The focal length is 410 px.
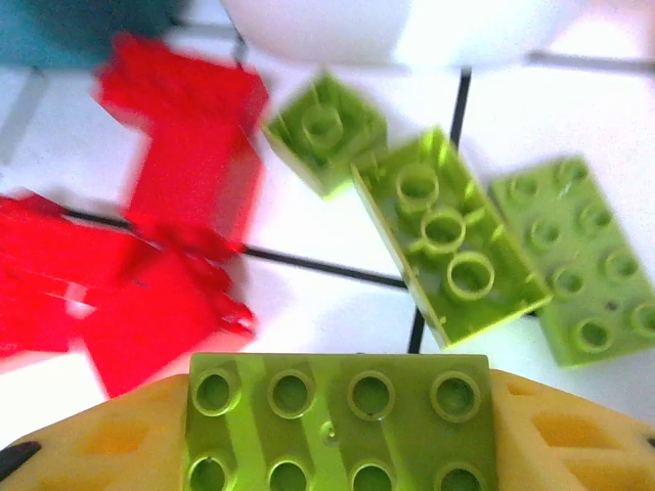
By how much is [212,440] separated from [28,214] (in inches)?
4.52

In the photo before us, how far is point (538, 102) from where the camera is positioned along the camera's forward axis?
0.497 feet

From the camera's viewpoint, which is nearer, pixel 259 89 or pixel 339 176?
pixel 339 176

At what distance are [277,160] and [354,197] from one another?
0.036 meters

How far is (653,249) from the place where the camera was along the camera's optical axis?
0.426ft

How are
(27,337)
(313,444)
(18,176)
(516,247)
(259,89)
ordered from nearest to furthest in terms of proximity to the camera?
(313,444), (516,247), (27,337), (259,89), (18,176)

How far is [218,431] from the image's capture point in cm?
7.0

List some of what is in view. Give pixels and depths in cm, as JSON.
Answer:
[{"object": "lime-green brick", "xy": [337, 405], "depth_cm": 7.3}]

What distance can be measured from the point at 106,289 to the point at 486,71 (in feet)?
0.517

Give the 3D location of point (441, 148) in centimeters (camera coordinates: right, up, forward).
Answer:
(3.7, 3.2, 12.9)

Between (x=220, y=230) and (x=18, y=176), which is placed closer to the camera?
(x=220, y=230)

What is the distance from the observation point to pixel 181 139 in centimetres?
13.4

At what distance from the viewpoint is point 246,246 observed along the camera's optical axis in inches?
6.01

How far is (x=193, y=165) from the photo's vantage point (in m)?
0.130

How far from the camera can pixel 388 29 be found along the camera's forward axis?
13.5cm

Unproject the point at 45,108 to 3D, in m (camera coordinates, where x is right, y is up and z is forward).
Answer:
(-0.134, 0.067, 0.190)

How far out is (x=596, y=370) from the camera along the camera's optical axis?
12.2cm

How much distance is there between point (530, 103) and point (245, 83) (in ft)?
0.355
